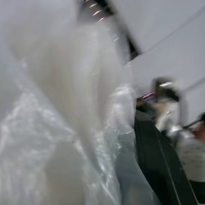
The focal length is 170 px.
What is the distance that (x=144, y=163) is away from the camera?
63 mm

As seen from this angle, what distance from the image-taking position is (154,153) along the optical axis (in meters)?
0.06

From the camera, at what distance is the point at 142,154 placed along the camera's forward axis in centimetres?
6.5

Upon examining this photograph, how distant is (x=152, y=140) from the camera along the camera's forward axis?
6.8 centimetres

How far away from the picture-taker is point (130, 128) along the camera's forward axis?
79 millimetres
